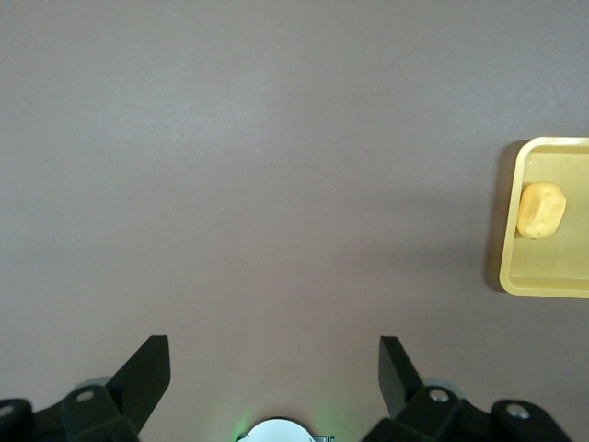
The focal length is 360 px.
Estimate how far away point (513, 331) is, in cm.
63.3
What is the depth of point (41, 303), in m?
0.696
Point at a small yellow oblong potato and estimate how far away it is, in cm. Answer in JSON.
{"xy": [543, 203], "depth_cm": 55.5}
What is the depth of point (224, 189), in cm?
62.3
